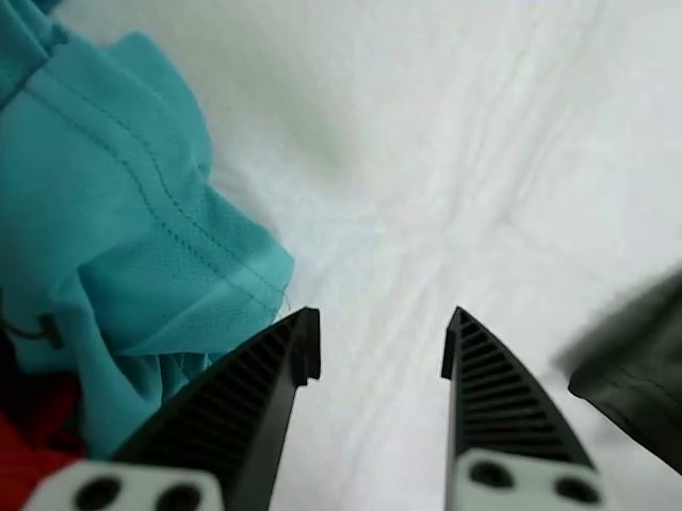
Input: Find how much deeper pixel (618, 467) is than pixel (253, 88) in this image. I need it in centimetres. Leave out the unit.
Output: 6.6
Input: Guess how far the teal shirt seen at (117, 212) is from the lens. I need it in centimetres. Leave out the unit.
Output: 11.5
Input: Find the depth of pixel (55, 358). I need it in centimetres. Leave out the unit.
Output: 12.7
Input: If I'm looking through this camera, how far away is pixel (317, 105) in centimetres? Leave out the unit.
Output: 14.6
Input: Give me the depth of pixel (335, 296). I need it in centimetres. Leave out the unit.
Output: 17.4
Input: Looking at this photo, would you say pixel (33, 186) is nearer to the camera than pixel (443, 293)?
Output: Yes.
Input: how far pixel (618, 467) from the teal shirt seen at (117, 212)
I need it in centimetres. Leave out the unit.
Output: 22.4
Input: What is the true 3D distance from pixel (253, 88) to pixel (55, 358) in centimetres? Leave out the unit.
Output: 9.3
